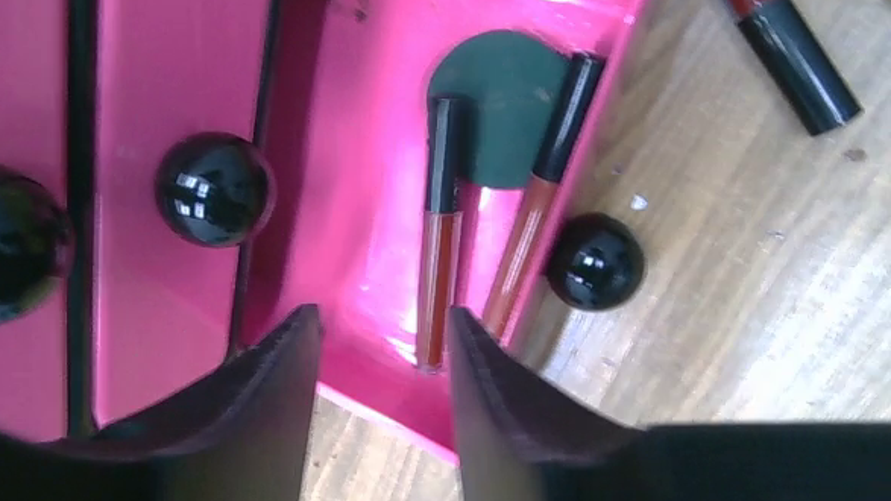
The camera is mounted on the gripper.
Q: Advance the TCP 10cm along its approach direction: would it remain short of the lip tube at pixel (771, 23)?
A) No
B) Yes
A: A
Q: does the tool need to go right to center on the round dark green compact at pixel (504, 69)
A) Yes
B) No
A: A
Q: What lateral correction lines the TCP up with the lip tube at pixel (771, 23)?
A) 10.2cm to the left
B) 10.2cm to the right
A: B
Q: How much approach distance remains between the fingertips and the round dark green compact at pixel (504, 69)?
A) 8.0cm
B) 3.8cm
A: A
